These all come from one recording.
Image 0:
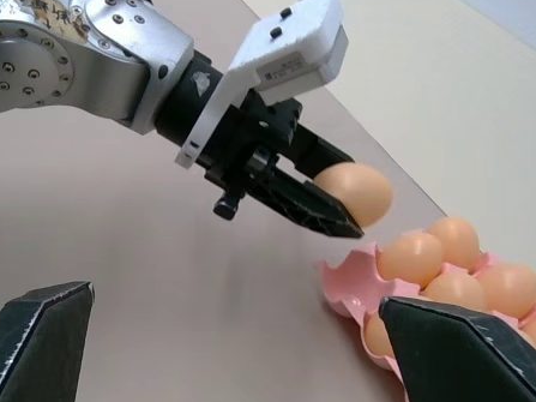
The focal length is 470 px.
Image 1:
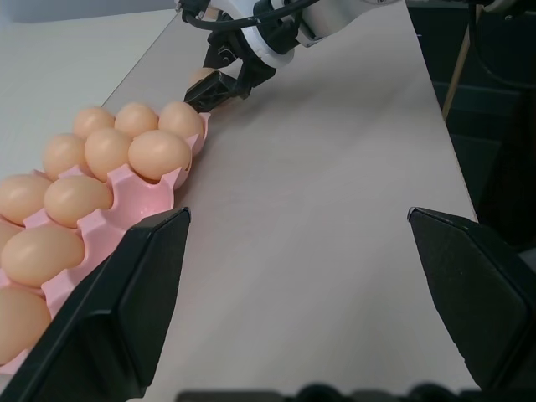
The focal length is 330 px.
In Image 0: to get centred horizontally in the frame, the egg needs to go left.
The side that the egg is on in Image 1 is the left.
